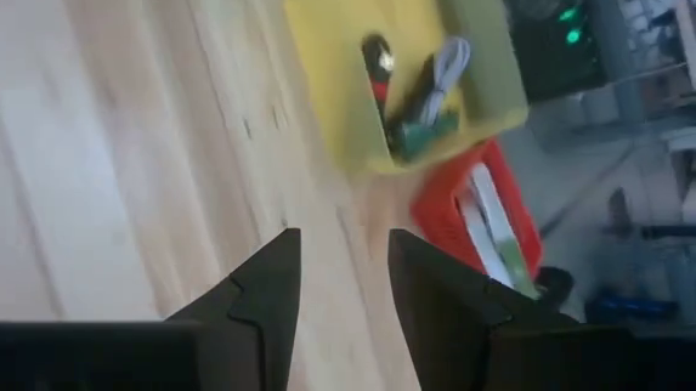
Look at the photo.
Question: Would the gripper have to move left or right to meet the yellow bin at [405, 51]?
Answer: right

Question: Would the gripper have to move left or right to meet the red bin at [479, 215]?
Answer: right

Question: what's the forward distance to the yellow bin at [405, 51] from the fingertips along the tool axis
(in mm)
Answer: 341 millimeters

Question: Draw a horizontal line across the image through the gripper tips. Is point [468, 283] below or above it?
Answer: below

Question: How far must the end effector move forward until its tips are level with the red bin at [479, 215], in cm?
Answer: 21.2 centimeters

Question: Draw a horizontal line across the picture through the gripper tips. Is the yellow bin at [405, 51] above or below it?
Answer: above

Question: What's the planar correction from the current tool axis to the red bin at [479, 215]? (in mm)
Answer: right 135 millimeters, down 97 millimeters

